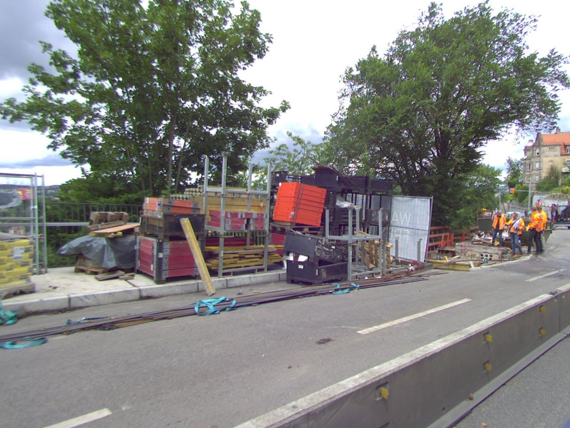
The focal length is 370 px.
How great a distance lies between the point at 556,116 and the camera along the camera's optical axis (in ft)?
69.8

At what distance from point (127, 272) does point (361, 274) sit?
5.25 metres

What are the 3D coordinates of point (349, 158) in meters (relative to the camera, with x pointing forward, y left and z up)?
(21.97, -3.86, 3.17)

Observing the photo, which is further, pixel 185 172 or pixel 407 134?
pixel 407 134

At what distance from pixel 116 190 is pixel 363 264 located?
6895mm

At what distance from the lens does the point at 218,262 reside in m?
7.54

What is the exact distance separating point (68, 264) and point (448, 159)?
753 inches

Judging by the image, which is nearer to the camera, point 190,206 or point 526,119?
point 190,206

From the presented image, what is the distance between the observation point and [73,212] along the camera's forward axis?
32.5 ft

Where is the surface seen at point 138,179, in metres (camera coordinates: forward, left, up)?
(10.98, 4.24, 0.95)

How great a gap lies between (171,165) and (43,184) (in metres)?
3.57

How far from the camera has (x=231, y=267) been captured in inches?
304

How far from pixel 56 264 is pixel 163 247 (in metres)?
4.28

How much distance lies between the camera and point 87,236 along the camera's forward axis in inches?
292

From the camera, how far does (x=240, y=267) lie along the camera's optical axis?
308 inches

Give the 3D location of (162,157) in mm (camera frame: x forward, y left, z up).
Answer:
(11934, 3866, 1737)

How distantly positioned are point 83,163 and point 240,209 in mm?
5002

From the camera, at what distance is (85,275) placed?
7.21 metres

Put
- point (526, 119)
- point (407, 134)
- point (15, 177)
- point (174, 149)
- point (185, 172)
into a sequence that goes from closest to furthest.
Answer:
point (15, 177) → point (185, 172) → point (174, 149) → point (407, 134) → point (526, 119)

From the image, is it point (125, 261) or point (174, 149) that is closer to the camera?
point (125, 261)

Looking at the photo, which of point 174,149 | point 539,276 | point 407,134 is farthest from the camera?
point 407,134

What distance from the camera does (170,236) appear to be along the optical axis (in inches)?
294

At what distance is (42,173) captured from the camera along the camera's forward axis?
7883mm
